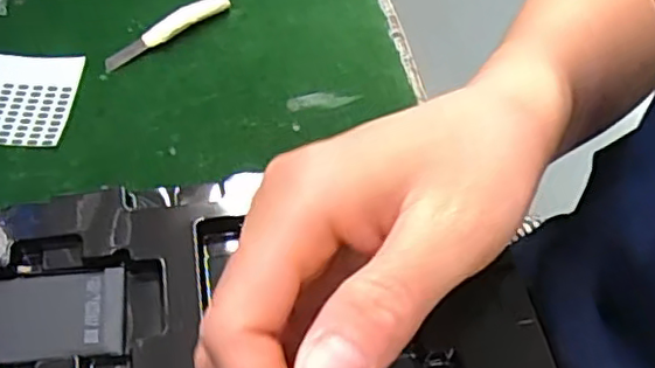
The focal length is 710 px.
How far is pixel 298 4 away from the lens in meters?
0.449

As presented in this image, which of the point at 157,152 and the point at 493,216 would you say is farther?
the point at 157,152

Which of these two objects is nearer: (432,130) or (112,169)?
(432,130)

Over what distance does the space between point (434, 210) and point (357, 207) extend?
20 mm

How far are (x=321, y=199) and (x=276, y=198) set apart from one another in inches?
0.49

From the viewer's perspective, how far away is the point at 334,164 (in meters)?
0.186

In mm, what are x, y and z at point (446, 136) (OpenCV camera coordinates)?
(33, -13, 197)

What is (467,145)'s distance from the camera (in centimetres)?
19.6

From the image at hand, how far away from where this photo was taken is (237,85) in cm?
40.4

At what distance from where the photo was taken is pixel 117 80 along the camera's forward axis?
40.1 cm

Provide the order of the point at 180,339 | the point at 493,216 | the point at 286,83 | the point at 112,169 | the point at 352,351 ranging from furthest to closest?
the point at 286,83, the point at 112,169, the point at 180,339, the point at 493,216, the point at 352,351

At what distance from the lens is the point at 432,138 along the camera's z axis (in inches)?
7.71

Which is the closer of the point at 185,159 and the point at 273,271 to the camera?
the point at 273,271

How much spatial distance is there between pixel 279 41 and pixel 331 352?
0.293 m

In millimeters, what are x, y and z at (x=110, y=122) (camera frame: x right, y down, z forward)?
(-118, -34, 378)

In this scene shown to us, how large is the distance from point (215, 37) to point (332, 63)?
0.242 feet

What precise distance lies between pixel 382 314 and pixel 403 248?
1.9cm

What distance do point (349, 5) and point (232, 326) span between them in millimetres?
320

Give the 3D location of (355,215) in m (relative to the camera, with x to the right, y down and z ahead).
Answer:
(0.007, 0.008, 0.183)

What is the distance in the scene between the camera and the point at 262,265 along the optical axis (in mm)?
174

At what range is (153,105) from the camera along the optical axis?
39.0 cm

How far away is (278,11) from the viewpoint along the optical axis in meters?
0.443

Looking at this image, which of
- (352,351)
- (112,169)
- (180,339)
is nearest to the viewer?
(352,351)
